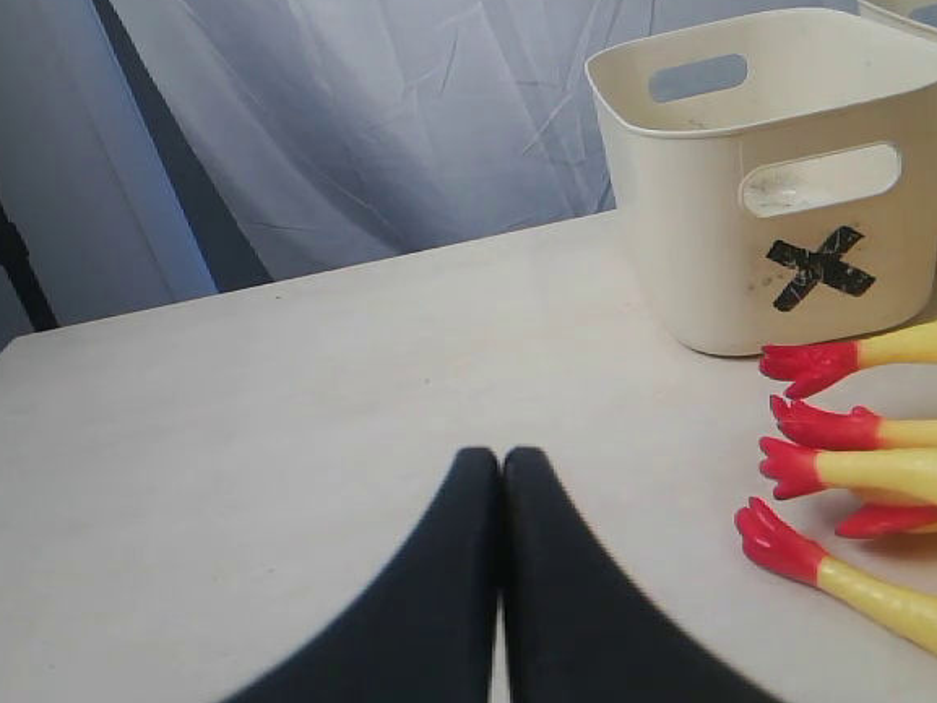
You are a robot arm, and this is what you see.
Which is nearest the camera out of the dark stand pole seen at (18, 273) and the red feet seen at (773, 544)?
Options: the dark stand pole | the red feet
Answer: the red feet
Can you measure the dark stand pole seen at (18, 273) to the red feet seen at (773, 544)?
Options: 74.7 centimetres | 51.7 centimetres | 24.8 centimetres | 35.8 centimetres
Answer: 74.7 centimetres
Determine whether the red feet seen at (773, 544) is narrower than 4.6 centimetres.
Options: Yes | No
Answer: Yes
